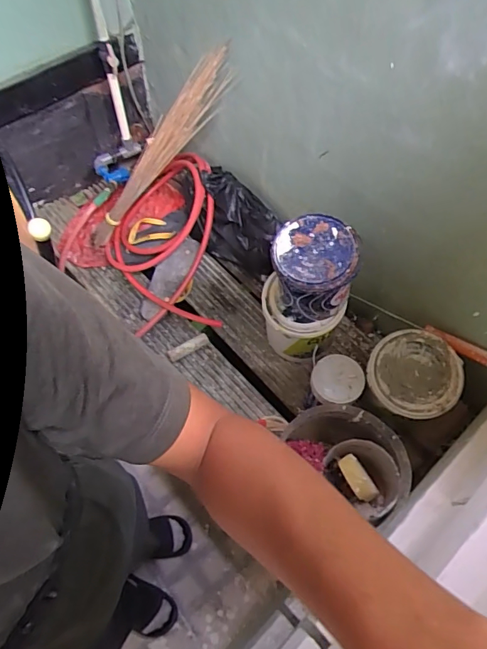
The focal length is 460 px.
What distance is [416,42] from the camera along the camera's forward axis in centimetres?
63.3

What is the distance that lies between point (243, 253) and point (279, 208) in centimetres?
15.1

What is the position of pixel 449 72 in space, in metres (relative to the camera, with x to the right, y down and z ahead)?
(0.279, -0.343, 0.621)

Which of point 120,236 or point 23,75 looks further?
point 120,236

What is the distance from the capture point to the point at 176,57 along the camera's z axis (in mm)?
1101

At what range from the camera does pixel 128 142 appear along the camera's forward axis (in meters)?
1.20

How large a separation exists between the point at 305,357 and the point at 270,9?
0.71 meters

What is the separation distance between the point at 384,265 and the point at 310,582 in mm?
835

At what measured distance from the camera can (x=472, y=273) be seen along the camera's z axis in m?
0.82

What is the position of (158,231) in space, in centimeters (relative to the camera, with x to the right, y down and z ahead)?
(-22.8, -25.0, 122.7)

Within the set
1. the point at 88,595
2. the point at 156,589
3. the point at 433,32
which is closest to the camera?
the point at 88,595

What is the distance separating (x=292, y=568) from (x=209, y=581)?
1.32m

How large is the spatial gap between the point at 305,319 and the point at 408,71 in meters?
0.48

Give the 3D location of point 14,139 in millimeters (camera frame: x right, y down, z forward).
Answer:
(-552, -447, 1102)

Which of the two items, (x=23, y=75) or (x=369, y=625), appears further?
(x=23, y=75)

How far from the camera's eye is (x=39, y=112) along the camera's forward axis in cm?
107.6

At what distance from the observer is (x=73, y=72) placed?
1039 mm

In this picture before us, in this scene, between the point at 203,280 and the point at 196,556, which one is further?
the point at 196,556

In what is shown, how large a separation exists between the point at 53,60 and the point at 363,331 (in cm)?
94.8

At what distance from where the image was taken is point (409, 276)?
3.060 feet

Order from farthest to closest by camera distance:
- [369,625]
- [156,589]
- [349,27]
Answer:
[156,589] → [349,27] → [369,625]

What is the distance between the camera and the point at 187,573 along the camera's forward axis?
1.38 meters

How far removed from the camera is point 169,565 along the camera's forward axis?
4.548 ft
